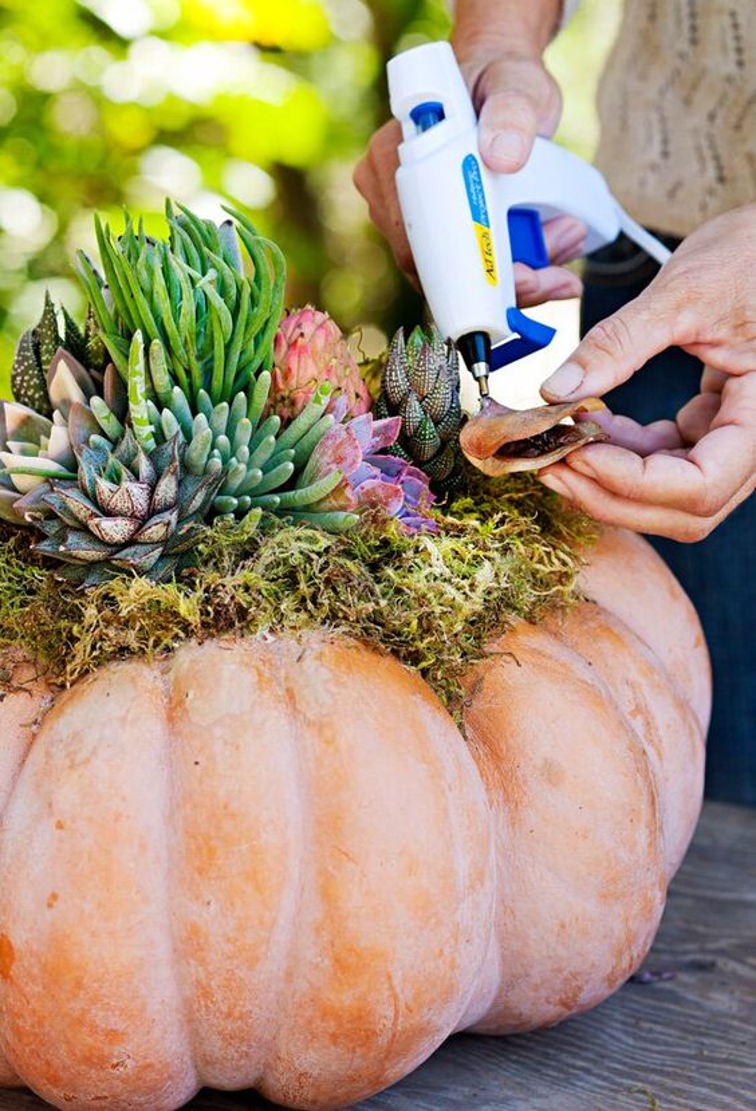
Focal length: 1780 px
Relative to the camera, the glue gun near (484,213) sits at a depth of 31 inches.
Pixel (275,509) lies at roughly 27 inches from the camera.
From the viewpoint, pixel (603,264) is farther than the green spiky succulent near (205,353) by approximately 15 inches.
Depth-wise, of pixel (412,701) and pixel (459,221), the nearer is pixel (412,701).
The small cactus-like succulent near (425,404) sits 29 inches from the camera.
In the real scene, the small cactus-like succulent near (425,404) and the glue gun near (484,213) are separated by 4 inches, point to point.
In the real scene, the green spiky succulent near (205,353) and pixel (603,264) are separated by 17 inches, point to point.
